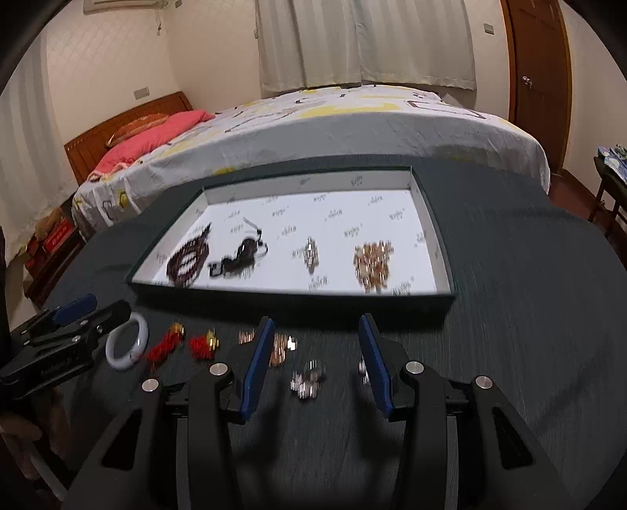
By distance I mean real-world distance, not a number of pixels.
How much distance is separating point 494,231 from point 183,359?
1.139 feet

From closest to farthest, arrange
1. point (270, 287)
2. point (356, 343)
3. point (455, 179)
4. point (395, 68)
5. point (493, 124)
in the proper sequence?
point (356, 343) → point (270, 287) → point (455, 179) → point (493, 124) → point (395, 68)

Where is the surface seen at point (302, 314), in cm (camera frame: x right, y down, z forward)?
(-1.1, 3.9, 18.2)

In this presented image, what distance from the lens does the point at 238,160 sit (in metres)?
0.550

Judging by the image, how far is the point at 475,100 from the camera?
125.1cm

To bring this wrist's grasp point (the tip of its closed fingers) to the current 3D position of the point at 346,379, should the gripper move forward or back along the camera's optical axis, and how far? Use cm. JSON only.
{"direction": "forward", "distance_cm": 1.9}

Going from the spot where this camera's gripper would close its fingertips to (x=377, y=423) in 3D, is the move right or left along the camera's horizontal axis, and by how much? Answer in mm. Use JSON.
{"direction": "right", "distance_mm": 37}

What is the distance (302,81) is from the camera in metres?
1.462

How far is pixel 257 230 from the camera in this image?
280 mm

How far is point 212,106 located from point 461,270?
7.777 feet

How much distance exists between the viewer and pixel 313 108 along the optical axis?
62.7 cm

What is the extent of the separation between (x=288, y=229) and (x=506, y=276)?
9.59 inches

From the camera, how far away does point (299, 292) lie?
16.2cm

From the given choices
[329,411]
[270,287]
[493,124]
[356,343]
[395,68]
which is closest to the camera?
[329,411]

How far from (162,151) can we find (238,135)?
0.547m

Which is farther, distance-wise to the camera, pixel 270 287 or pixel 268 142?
pixel 268 142

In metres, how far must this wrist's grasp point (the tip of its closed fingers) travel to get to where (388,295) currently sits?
0.052

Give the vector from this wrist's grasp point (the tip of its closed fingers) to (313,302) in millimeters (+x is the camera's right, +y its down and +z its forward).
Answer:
(-3, -9, 37)

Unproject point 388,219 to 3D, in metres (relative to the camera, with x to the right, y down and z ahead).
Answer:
(0.081, -0.049, 0.262)

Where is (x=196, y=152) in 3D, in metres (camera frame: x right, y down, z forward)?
(-0.342, -0.316, 0.569)

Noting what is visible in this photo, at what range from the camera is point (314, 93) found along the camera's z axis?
3.991 ft

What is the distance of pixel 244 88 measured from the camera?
1581 mm

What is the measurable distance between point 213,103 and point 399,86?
1.599 meters

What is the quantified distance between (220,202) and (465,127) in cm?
51.8

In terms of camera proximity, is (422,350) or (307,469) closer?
(307,469)

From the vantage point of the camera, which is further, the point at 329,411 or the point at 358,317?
the point at 358,317

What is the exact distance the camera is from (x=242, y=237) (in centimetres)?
28.5
